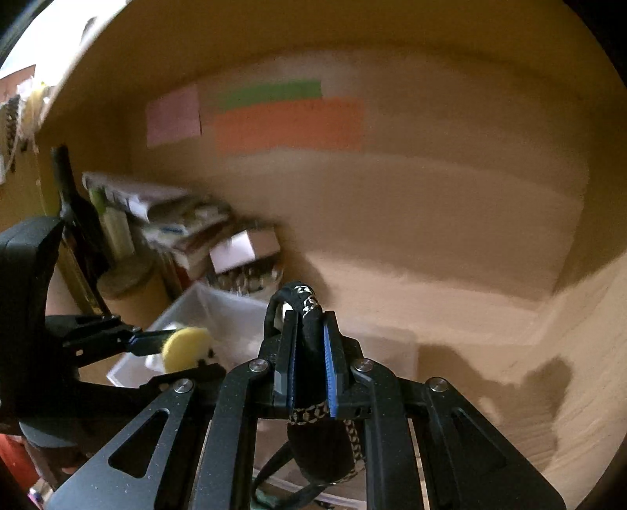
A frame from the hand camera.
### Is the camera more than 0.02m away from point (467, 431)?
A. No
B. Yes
B

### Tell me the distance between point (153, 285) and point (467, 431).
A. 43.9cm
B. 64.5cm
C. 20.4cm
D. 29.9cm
D

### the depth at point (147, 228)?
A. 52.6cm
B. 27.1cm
B

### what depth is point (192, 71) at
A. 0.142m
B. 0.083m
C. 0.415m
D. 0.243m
D

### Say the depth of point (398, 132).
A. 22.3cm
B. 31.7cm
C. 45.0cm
A

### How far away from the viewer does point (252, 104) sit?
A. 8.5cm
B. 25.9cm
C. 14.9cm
B

